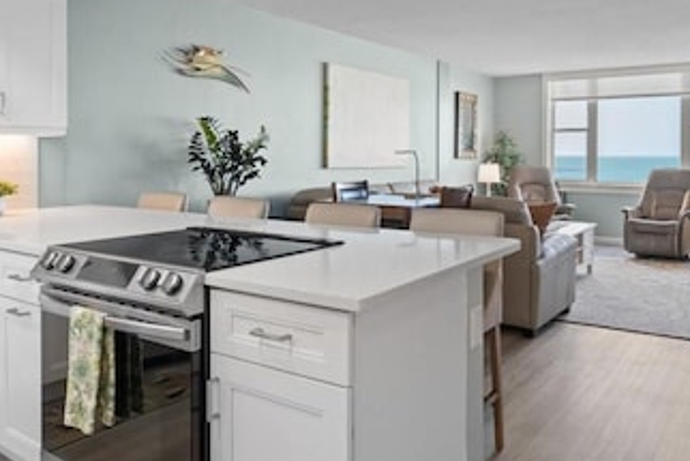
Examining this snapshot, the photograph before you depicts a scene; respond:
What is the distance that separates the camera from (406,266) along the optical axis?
74.7 inches

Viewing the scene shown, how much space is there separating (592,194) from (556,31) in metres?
3.67

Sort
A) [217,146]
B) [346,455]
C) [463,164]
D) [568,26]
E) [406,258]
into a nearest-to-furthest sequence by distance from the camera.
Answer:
[346,455], [406,258], [217,146], [568,26], [463,164]

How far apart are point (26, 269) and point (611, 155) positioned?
821 centimetres

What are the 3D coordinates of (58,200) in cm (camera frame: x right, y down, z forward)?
(-176, -20, 404)

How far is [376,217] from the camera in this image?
2.86 metres

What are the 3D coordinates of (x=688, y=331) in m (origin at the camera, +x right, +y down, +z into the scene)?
(2.38, 0.68, 4.43)

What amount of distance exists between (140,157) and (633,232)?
559cm

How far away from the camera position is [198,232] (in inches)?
106

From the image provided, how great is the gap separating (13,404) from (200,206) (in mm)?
2593

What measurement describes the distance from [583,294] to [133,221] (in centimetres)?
397

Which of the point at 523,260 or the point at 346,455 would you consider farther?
the point at 523,260

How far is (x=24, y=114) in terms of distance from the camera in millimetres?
3490

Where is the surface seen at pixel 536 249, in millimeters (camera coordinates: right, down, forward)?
(1259, 113, 4176)

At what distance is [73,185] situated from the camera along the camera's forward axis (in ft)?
13.5

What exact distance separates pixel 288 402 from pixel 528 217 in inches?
110

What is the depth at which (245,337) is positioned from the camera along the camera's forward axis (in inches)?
70.1

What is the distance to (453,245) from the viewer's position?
2.28 metres

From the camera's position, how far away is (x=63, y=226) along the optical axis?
2.98 m

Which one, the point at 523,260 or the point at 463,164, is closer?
the point at 523,260

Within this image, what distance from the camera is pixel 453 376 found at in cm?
206

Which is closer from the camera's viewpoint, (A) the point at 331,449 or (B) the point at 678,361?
(A) the point at 331,449

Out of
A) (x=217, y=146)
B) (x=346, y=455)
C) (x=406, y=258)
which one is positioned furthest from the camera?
(x=217, y=146)
